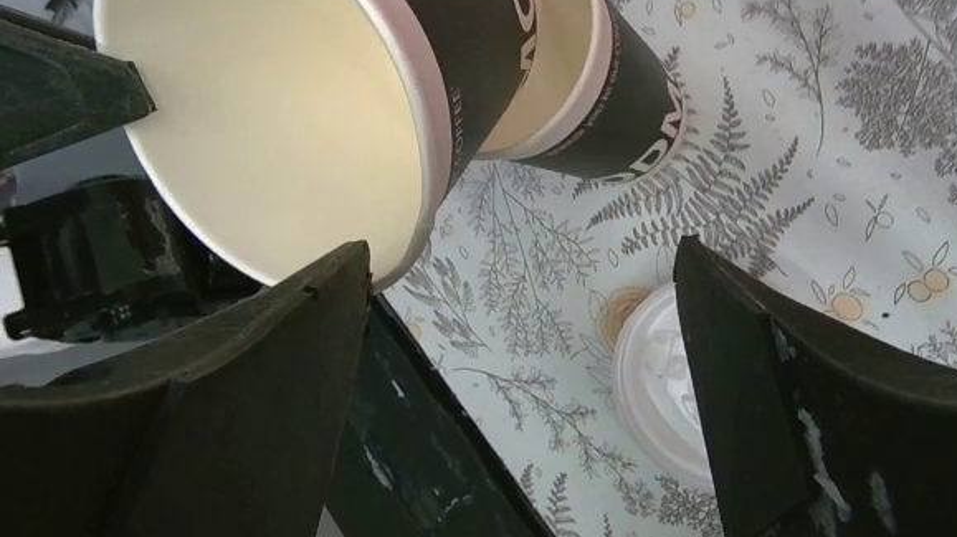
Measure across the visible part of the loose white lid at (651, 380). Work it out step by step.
True size ~ 7.5 cm
Opposite edges: (637, 305), (670, 474)
Size in pixels = sqrt((670 - 637)**2 + (474 - 305)**2) = 172 px
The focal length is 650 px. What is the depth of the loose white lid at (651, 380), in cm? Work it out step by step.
Depth = focal length * true size / size in pixels = 650 * 7.5 / 172 = 28.3 cm
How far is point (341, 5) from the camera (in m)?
0.156
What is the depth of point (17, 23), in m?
0.140
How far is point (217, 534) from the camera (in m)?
0.077
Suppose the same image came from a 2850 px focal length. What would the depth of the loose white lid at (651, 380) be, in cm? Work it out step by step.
Depth = focal length * true size / size in pixels = 2850 * 7.5 / 172 = 124.3 cm
